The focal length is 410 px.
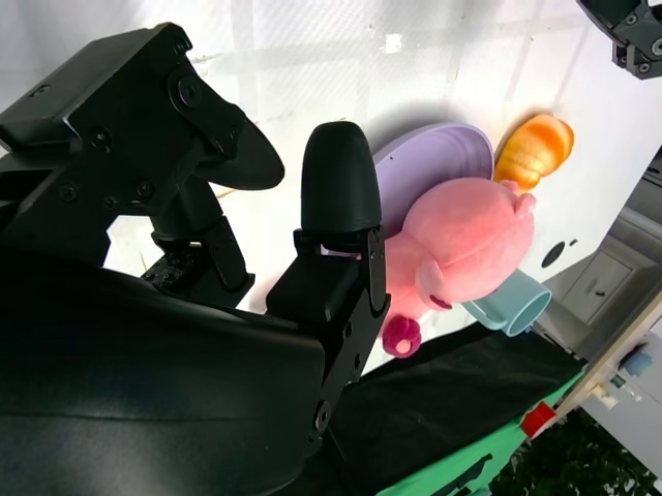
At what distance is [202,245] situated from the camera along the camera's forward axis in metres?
0.121

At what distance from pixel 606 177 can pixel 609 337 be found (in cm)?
162.0

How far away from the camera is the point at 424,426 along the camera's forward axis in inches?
34.89

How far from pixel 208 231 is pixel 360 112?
0.697 ft

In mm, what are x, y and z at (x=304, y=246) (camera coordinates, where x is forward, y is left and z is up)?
(131, 9, 1)

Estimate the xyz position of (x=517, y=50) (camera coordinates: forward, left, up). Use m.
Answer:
(0.353, -0.161, 0.176)

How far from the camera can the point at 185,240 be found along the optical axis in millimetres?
121

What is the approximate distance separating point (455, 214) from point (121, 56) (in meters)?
0.291

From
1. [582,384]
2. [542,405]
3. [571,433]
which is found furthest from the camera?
[571,433]

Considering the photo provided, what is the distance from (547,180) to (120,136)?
22.40 inches

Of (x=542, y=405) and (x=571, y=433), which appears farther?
(x=571, y=433)

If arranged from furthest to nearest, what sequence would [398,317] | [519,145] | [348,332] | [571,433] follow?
[571,433]
[519,145]
[398,317]
[348,332]

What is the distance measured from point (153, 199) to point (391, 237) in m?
0.333

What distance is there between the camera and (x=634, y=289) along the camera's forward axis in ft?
5.729

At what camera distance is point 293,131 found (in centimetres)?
27.9

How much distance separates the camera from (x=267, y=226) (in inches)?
12.53

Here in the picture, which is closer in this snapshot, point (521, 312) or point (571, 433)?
point (521, 312)

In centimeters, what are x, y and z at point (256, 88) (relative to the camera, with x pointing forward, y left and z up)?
(24.6, 4.7, 9.9)

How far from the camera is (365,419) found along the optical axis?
87.6 cm

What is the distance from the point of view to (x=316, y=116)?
11.09 inches

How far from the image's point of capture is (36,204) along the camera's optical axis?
61 mm

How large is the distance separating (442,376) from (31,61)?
97.4 centimetres

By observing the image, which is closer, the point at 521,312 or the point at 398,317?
the point at 398,317
